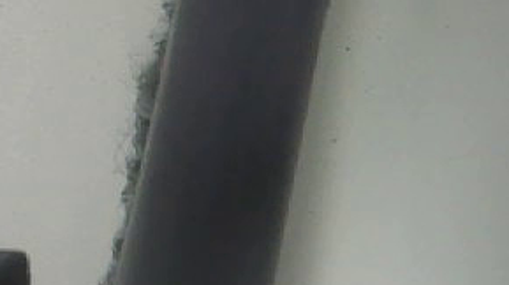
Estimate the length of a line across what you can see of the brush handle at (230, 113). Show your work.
Real size: about 2.8 cm
Opposite edges: (157, 99), (302, 127)
Apparent size = sqrt((302 - 157)^2 + (127 - 99)^2) = 148 px
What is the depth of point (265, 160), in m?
0.158
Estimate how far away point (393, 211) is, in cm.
27.1
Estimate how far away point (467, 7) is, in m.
0.273
